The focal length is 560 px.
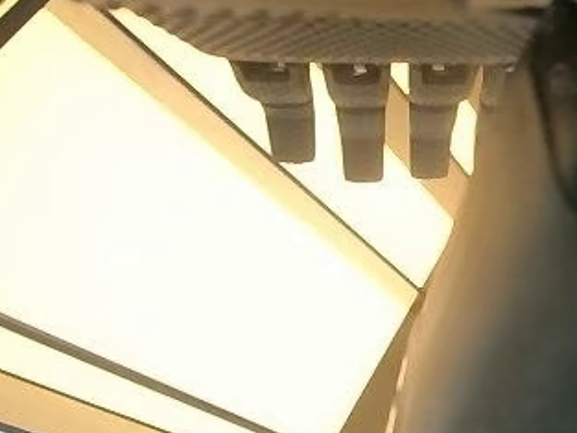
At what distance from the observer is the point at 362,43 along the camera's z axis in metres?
0.09

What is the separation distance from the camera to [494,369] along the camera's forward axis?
62 millimetres

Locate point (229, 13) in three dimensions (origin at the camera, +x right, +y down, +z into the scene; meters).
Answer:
(-0.007, -0.024, 0.070)

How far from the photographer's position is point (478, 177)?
0.06 meters

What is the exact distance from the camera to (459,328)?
0.06 meters

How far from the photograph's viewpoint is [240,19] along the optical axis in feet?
0.24

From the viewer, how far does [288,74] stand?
0.12m

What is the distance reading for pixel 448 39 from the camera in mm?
75

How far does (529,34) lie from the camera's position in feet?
0.21

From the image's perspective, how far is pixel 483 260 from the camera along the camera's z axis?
0.06 m
